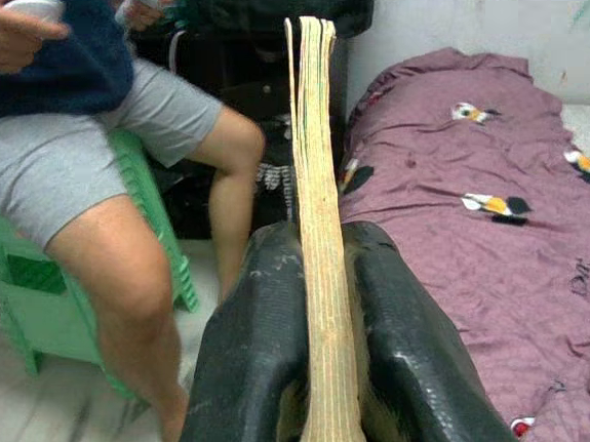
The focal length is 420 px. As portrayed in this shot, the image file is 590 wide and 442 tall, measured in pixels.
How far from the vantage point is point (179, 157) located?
898 millimetres

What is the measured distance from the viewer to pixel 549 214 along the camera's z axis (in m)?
0.748

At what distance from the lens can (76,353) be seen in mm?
876

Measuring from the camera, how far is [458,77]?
1.226 metres

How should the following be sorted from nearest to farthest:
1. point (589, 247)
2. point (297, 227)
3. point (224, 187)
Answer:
point (297, 227)
point (589, 247)
point (224, 187)

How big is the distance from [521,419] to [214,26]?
106.5 centimetres

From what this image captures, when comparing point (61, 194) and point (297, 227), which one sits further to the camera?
point (61, 194)

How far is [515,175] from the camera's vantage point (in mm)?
864

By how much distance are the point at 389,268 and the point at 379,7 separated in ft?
4.696

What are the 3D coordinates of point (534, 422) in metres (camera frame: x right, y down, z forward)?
(0.231, 0.194, 0.406)

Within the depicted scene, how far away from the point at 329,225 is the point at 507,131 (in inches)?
43.32

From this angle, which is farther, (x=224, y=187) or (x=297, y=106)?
(x=224, y=187)

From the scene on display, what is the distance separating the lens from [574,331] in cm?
52.3

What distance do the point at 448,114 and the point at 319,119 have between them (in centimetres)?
111.8

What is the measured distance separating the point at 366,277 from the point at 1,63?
62.0 centimetres

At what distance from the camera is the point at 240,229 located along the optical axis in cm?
101.4

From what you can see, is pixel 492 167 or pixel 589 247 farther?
pixel 492 167

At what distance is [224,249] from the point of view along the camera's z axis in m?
1.036

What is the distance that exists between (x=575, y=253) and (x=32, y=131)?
2.730ft

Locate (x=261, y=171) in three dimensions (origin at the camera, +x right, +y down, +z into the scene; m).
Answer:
(-0.098, -0.142, 1.208)

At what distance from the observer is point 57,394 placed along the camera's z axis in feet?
3.032

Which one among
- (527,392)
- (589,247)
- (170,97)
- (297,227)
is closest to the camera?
(297,227)

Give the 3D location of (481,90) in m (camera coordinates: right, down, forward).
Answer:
(0.532, -0.372, 1.182)
